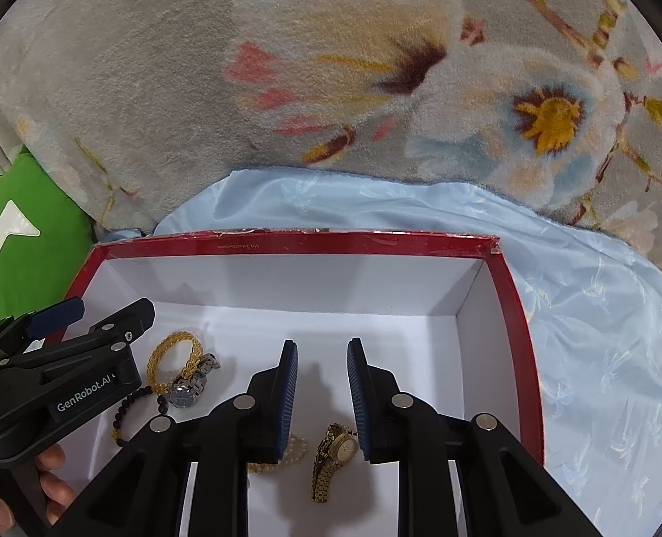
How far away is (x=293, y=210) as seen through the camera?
24.7 centimetres

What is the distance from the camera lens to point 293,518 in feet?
0.42

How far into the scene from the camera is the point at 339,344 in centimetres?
20.8

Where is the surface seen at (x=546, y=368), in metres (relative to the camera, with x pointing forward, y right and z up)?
(0.170, 0.182, -0.081)

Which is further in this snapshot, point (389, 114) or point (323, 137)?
point (323, 137)

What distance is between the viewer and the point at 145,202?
297 millimetres

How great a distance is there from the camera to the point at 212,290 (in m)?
0.22

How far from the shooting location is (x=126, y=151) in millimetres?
228

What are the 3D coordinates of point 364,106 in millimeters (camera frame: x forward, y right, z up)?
(188, 26, 125)

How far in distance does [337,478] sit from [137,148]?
13.92 inches

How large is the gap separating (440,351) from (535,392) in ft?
0.35

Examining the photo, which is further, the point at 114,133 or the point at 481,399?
the point at 114,133

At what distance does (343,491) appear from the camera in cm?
13.9

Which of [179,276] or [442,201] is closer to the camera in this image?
[179,276]

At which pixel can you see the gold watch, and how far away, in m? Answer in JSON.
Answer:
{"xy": [335, 459], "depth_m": 0.146}

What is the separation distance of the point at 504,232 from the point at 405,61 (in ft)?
0.51

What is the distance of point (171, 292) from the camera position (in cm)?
23.3

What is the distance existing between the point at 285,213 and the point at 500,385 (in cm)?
21.8
